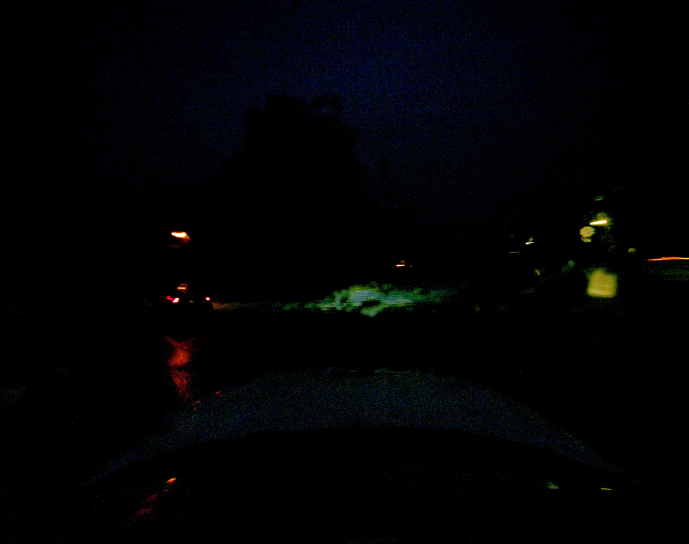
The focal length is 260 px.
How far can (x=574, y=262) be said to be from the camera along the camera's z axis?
46582mm

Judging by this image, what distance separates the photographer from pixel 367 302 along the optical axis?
40.2ft

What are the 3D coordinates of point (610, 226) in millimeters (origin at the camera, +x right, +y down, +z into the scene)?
(39588, -6603, 39004)

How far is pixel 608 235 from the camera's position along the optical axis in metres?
39.4

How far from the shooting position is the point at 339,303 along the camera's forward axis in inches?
503

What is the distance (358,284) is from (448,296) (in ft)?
18.5

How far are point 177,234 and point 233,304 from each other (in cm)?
1021

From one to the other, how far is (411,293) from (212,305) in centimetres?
977

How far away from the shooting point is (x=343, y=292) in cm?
1626

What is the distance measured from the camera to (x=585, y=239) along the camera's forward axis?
1920 inches

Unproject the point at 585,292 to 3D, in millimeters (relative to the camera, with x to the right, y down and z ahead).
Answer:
(10412, 971, 11368)

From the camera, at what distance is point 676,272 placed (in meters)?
16.4

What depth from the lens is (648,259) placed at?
1714cm

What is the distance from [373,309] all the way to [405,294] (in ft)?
9.57

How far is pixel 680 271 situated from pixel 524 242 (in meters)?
18.3

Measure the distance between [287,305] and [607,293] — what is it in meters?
14.6

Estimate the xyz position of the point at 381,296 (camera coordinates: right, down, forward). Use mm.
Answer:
(1777, 1428, 14160)

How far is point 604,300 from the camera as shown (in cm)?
914
